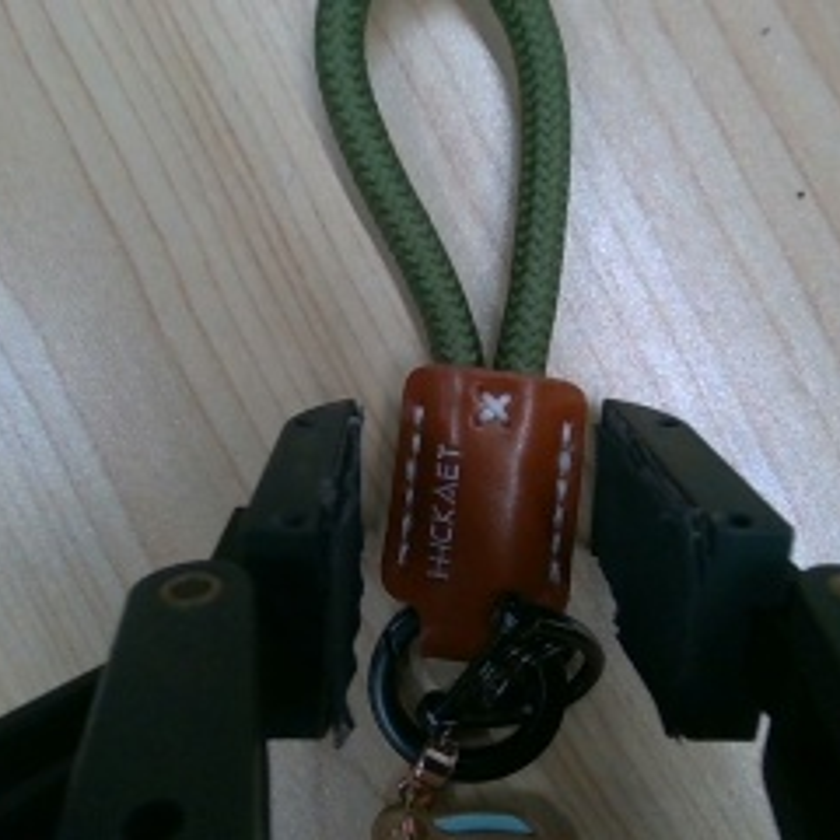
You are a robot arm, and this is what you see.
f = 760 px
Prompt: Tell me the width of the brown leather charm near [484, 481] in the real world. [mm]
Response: Best guess: 22 mm.

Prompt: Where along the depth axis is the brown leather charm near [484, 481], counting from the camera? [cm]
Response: About 9.8 cm.

